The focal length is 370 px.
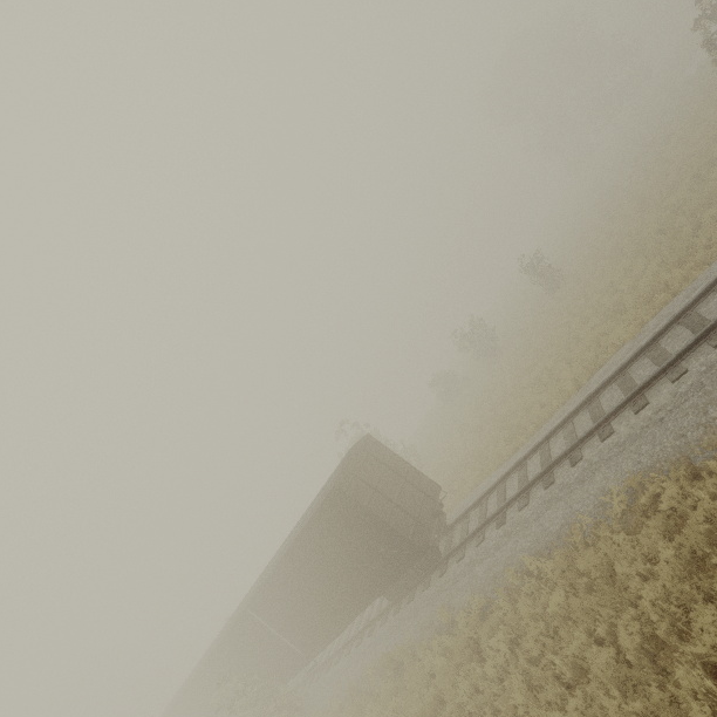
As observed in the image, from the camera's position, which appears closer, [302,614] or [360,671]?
[360,671]

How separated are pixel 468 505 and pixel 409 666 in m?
5.62

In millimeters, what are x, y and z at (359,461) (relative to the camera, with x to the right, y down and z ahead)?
(33, 3853, 14018)

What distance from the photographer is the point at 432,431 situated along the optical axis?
34007 millimetres

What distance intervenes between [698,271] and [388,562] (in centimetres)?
1312

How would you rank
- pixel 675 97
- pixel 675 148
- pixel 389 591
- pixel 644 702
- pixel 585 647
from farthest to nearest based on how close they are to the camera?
pixel 675 97 → pixel 675 148 → pixel 389 591 → pixel 585 647 → pixel 644 702

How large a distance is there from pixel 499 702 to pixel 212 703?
1437 centimetres

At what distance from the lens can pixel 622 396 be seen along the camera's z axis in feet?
32.4

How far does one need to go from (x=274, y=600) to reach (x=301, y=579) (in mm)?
2260

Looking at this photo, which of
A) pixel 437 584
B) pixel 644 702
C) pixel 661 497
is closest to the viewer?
pixel 644 702

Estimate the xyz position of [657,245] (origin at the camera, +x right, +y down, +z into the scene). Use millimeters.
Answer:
(12275, -4612, 15280)

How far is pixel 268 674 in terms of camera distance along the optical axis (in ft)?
55.2

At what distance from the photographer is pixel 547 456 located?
1133 cm

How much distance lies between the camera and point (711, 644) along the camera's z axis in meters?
4.88

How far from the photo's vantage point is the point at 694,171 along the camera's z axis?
16.5 metres

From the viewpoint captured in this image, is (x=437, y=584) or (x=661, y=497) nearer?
(x=661, y=497)

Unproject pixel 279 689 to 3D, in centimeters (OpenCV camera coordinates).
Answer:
(-377, 1587, 1796)

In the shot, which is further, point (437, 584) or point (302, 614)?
point (302, 614)

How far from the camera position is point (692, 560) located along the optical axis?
622 centimetres

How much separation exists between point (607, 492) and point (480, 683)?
5.18m
